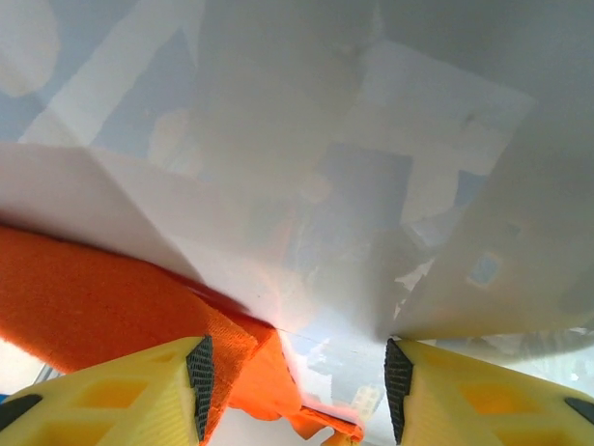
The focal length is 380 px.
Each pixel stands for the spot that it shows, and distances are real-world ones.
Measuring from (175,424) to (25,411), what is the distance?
0.078 feet

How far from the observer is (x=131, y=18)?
0.116ft

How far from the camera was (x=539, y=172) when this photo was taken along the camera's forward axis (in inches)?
1.47

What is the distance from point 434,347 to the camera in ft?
0.275

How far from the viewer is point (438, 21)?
1.12 inches

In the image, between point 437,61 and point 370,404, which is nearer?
point 437,61

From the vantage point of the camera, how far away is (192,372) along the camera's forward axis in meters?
0.079

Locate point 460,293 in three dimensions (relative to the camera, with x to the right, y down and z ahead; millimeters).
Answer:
(27, 12, 63)

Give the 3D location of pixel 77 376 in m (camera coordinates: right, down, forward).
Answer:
(-0.041, 0.029, 0.070)

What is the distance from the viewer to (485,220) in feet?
0.149

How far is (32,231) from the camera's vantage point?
0.346ft

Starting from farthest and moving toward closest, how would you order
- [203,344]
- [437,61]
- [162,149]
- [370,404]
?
[370,404] > [203,344] > [162,149] > [437,61]

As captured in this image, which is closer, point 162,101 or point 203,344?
point 162,101

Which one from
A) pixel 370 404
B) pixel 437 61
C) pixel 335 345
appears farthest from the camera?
pixel 370 404

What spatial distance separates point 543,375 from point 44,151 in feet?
0.359

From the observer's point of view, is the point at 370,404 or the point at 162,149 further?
the point at 370,404

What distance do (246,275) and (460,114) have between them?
2.38 inches

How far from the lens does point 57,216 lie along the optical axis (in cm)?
8.9

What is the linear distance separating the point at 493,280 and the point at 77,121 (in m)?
0.064

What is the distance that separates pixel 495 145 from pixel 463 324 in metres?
0.048

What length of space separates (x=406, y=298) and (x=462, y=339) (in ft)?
0.067

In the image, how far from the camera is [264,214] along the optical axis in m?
0.059

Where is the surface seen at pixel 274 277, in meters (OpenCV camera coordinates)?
(-0.005, 0.012, 0.080)
